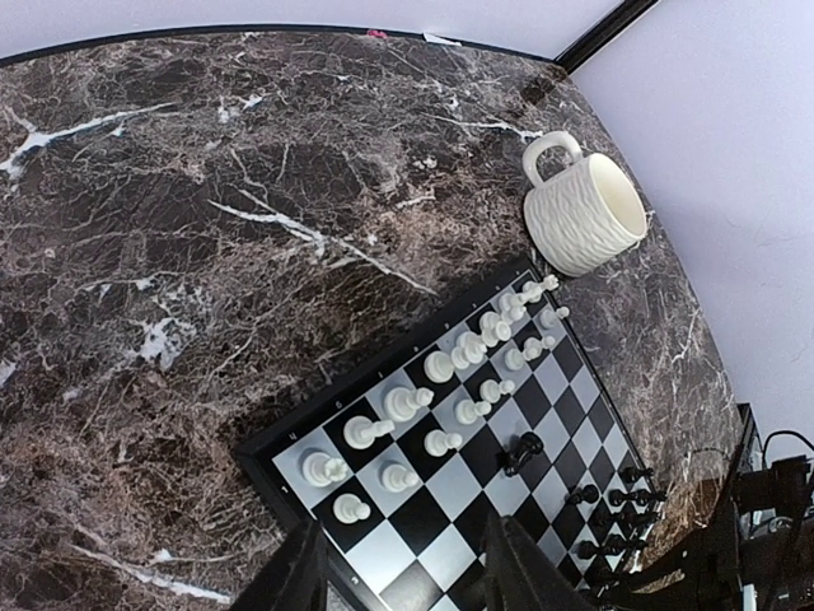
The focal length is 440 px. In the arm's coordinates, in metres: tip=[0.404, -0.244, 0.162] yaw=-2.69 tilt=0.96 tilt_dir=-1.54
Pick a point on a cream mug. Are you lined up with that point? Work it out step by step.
Cream mug: pixel (586, 217)
Spot straight below the gripper: (264, 509)
Offset right in the picture ≈ 0.231 m
Offset up in the picture ≈ 0.224 m
Picture right, in the arm's axes = (cos(yaw), sin(yaw)) = (cos(-2.69), sin(-2.69)) = (-0.900, -0.436)
Picture up, in the arm's axes = (-sin(yaw), cos(yaw)) = (0.436, -0.900)
Move = offset right · picture right + offset up · picture up = 0.231 · (-0.900, -0.436) + 0.224 · (0.436, -0.900) = (-0.110, -0.302) m
Goal = tip + move = (0.404, -0.244) + (-0.110, -0.302) = (0.294, -0.546) m
Length of the move = √((-0.110)² + (-0.302)²) = 0.321 m
Lined up (within 0.02 m)? 0.321 ≥ 0.02, so no
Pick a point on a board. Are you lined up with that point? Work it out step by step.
Board: pixel (408, 559)
Spot straight below the gripper: (264, 509)
Offset right in the picture ≈ 0.080 m
Offset up in the picture ≈ -0.028 m
Picture right, in the arm's axes = (cos(yaw), sin(yaw)) = (cos(-2.69), sin(-2.69)) = (-0.900, -0.436)
Picture up, in the arm's axes = (-sin(yaw), cos(yaw)) = (0.436, -0.900)
Move = offset right · picture right + offset up · picture up = 0.080 · (-0.900, -0.436) + (-0.028) · (0.436, -0.900) = (-0.084, -0.010) m
Goal = tip + move = (0.404, -0.244) + (-0.084, -0.010) = (0.320, -0.254) m
Length of the move = √((-0.084)² + (-0.010)²) = 0.085 m
Lined up (within 0.02 m)? 0.085 ≥ 0.02, so no
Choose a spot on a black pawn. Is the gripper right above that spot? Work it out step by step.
Black pawn: pixel (583, 495)
Spot straight below the gripper: (264, 509)
Offset right in the picture ≈ 0.231 m
Offset up in the picture ≈ -0.001 m
Picture right, in the arm's axes = (cos(yaw), sin(yaw)) = (cos(-2.69), sin(-2.69)) = (-0.900, -0.436)
Picture up, in the arm's axes = (-sin(yaw), cos(yaw)) = (0.436, -0.900)
Move = offset right · picture right + offset up · picture up = 0.231 · (-0.900, -0.436) + (-0.001) · (0.436, -0.900) = (-0.208, -0.100) m
Goal = tip + move = (0.404, -0.244) + (-0.208, -0.100) = (0.196, -0.344) m
Length of the move = √((-0.208)² + (-0.100)²) = 0.231 m
Lined up (within 0.02 m)? 0.231 ≥ 0.02, so no
